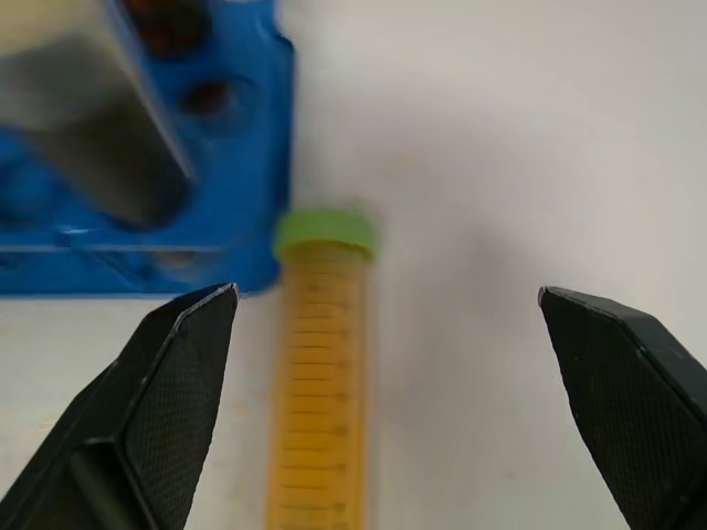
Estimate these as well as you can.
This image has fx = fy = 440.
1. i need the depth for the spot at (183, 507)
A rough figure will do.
68 millimeters
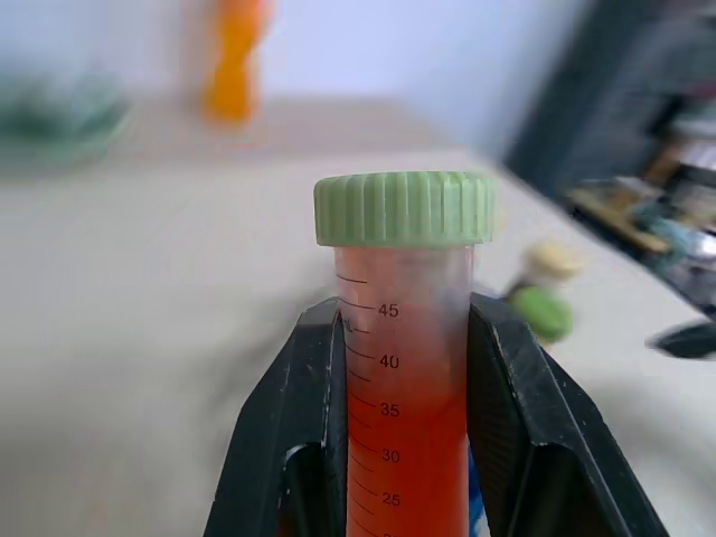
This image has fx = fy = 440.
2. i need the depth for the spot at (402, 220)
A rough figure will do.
73 millimeters
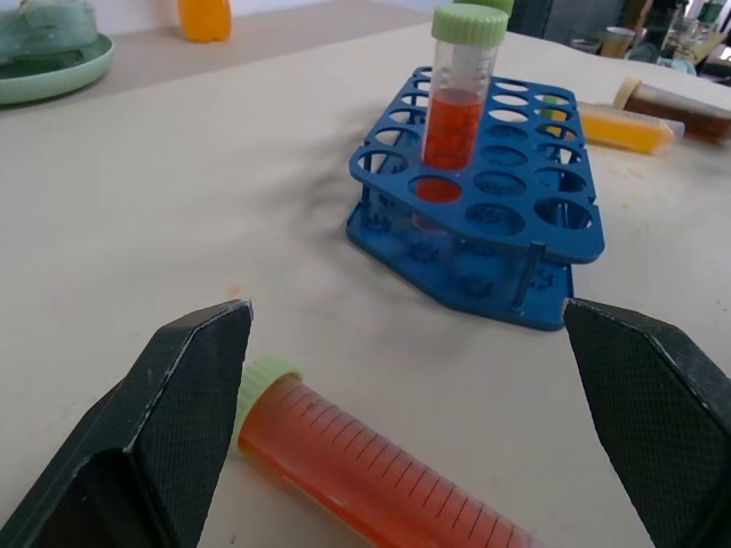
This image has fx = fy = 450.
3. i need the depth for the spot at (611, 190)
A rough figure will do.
332 millimeters
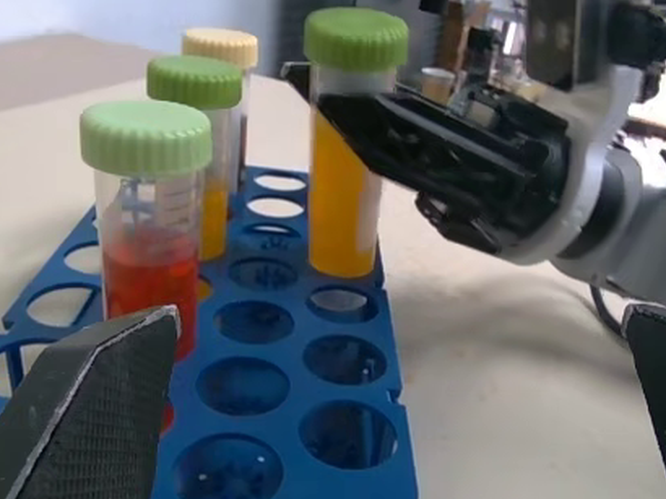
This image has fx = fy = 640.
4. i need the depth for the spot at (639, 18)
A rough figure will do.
220 millimeters
